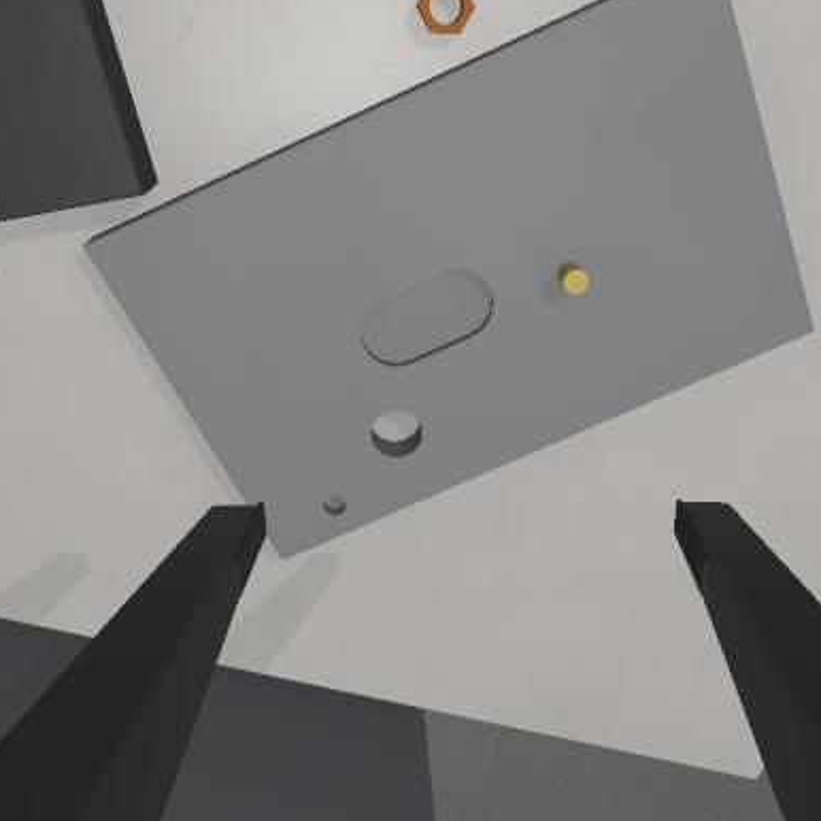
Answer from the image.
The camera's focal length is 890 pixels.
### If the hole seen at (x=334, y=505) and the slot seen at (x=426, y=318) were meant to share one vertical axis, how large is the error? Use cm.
6.7

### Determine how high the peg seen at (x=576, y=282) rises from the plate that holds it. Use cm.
0.9

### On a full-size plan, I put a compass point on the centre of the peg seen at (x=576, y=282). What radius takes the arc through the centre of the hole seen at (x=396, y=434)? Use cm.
7.0

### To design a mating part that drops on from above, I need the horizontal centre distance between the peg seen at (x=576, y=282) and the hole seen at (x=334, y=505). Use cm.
10.1

